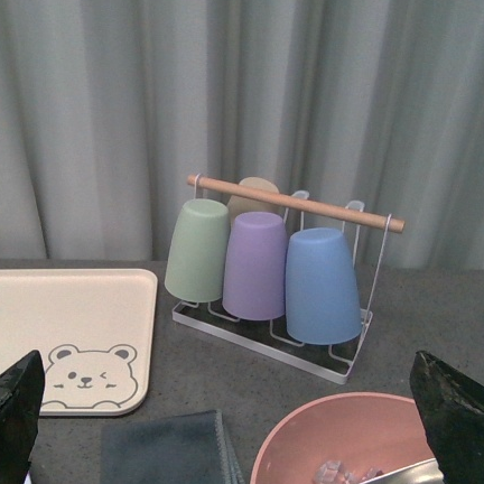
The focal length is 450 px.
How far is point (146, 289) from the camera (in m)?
0.654
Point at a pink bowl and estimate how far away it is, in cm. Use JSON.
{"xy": [350, 459], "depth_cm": 36.3}
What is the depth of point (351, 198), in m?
0.669
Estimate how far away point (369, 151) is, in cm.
64.5
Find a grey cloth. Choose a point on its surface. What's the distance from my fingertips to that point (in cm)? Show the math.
Where the fingertips would meet: at (217, 362), depth ≈ 10.0 cm
Grey cloth: at (165, 475), depth ≈ 38.8 cm
Ahead = object depth - fingertip depth = 38.8 - 10.0 = 28.8 cm
Right of the fingertips ≈ -2.3 cm
Down from the fingertips ≈ 16.4 cm
Straight-line distance = √(ahead² + right² + down²) = √(28.8² + (-2.3)² + 16.4²) = 33.2 cm
